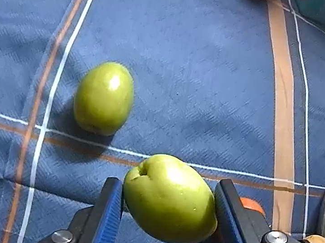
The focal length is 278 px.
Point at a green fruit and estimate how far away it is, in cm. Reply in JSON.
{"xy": [170, 199], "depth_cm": 10.9}
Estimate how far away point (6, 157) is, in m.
0.164
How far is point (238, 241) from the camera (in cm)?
7.8
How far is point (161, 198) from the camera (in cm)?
10.9
